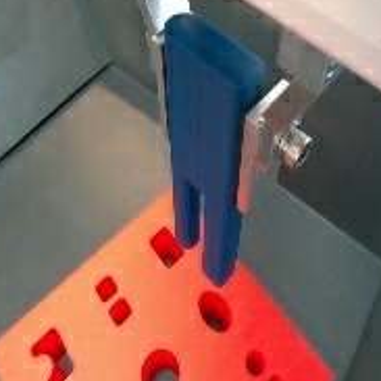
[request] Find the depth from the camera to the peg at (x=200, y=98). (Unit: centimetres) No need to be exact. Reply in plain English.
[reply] The photo places the peg at (x=200, y=98) at a depth of 12 cm.
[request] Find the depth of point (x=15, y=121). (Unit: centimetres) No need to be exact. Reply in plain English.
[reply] The photo places point (x=15, y=121) at a depth of 49 cm.
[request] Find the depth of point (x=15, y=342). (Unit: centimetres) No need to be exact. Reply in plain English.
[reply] The photo places point (x=15, y=342) at a depth of 30 cm.
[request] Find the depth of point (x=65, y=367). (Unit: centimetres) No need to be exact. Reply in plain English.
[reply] The photo places point (x=65, y=367) at a depth of 34 cm.
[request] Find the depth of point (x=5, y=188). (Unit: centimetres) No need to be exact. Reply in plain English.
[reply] The photo places point (x=5, y=188) at a depth of 46 cm.
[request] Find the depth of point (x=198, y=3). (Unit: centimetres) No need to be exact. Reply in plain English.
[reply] The photo places point (x=198, y=3) at a depth of 42 cm.
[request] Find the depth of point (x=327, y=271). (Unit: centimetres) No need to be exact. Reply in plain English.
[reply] The distance between the camera and point (x=327, y=271) comes out to 39 cm.
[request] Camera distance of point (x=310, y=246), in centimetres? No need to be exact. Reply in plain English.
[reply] In this image, the depth of point (x=310, y=246) is roughly 41 cm.
